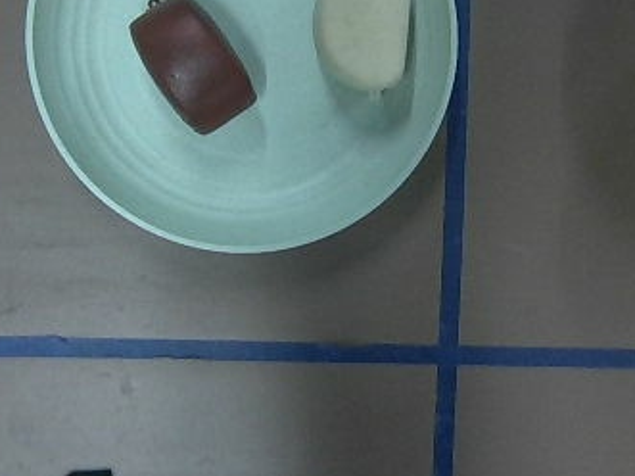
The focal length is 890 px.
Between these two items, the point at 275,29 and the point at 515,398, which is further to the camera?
the point at 515,398

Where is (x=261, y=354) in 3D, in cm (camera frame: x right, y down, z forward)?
(-2.8, 5.8, 44.8)

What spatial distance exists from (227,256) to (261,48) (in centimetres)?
10.4

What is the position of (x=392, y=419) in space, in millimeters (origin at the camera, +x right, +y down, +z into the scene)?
(38, 91, 457)

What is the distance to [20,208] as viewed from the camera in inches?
17.11

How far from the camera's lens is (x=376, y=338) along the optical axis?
0.452 m

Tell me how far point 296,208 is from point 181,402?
4.44 inches

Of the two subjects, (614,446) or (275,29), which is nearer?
(275,29)

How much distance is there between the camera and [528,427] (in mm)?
461

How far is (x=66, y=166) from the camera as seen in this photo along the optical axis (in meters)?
0.434

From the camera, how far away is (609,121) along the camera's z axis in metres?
0.447

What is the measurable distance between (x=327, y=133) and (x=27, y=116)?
0.147 m

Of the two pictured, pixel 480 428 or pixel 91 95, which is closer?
pixel 91 95

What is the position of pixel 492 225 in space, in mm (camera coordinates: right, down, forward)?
(88, -6, 450)

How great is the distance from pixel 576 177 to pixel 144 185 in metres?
0.216

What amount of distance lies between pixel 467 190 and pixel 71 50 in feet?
0.676

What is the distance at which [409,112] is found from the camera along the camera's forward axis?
0.430 metres

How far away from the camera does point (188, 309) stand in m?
0.445

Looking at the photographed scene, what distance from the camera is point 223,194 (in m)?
0.435

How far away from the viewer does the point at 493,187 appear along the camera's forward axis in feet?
1.468

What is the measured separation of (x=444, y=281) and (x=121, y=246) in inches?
6.37
